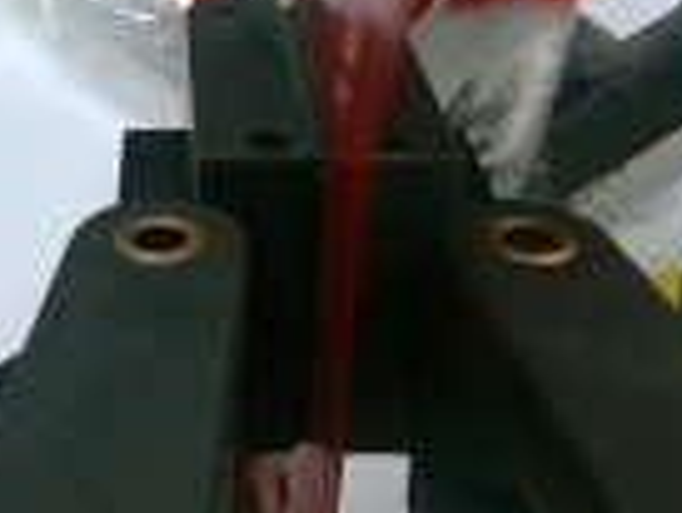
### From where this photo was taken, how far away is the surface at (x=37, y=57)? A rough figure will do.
Roughly 37 cm.

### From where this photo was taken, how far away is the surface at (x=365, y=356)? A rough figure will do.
Roughly 9 cm.

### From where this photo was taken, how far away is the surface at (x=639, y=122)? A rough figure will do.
Roughly 21 cm.

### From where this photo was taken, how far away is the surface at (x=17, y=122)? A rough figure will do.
Roughly 35 cm.

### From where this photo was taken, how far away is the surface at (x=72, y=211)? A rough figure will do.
Roughly 32 cm.

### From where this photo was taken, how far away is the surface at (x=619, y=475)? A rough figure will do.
Roughly 6 cm.

